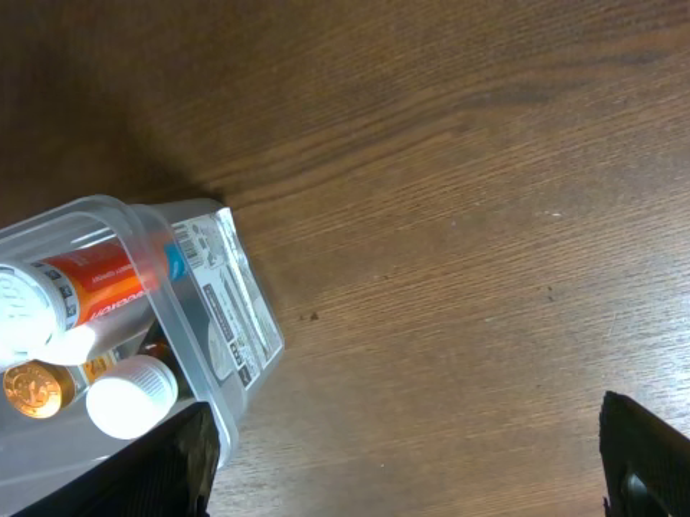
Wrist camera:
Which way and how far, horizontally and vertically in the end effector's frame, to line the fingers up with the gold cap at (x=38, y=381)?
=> 20.6 centimetres left / 10.7 centimetres down
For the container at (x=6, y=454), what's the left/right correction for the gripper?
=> 30.6 centimetres left
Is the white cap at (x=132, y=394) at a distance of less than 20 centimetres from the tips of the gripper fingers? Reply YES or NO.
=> YES
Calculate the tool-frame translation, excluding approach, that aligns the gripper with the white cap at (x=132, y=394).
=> 10.3 centimetres left / 5.6 centimetres down
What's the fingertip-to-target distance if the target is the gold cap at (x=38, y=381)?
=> about 27.2 centimetres
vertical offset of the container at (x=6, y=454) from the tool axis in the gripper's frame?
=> 22.4 centimetres down
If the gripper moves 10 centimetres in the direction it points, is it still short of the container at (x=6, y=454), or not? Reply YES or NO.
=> YES
